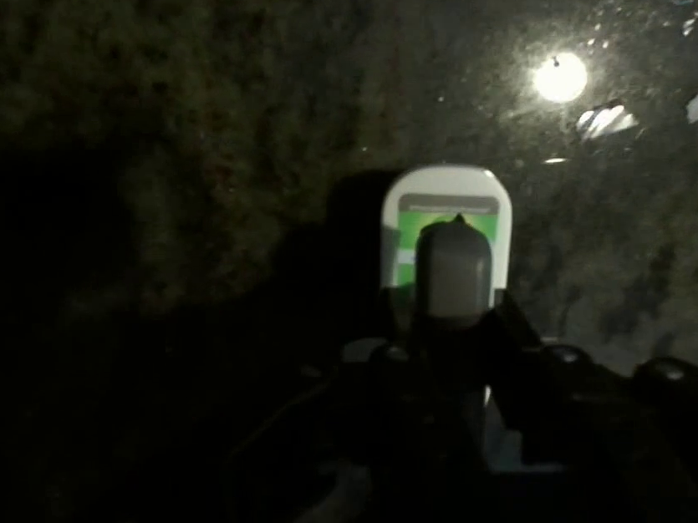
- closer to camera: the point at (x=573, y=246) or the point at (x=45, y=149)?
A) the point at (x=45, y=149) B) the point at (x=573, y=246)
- A)
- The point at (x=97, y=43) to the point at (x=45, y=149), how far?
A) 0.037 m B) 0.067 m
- A)
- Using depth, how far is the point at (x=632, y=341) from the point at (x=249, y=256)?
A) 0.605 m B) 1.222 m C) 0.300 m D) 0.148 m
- D)
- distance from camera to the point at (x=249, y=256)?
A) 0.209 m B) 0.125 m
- A)
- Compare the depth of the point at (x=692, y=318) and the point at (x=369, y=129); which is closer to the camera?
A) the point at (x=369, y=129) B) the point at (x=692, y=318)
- A)
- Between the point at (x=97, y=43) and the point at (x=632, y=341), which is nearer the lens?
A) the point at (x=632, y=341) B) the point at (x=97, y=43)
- B)
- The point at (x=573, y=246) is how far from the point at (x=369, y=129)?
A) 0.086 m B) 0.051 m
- A)
